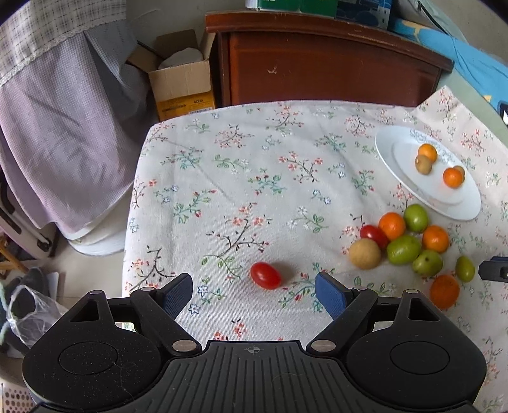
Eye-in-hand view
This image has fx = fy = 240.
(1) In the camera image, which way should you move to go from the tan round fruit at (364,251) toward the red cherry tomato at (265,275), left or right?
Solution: Left.
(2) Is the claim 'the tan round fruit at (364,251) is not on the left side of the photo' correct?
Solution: Yes.
